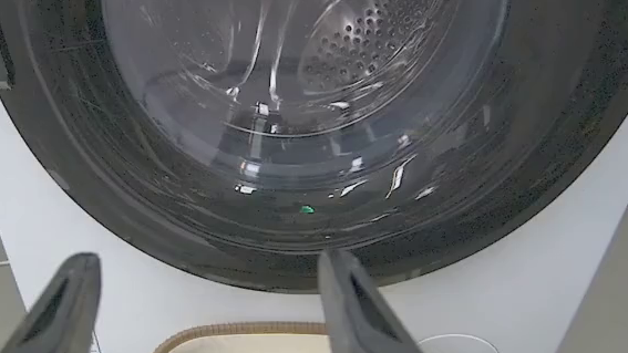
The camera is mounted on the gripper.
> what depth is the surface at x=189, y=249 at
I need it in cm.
About 49 cm.
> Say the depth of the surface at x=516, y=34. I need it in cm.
About 44 cm.
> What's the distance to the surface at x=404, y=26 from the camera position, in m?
About 0.47 m.
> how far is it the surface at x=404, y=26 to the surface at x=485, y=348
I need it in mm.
About 364 mm.
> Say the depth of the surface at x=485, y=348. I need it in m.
About 0.62 m.
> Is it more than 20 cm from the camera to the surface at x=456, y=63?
Yes.
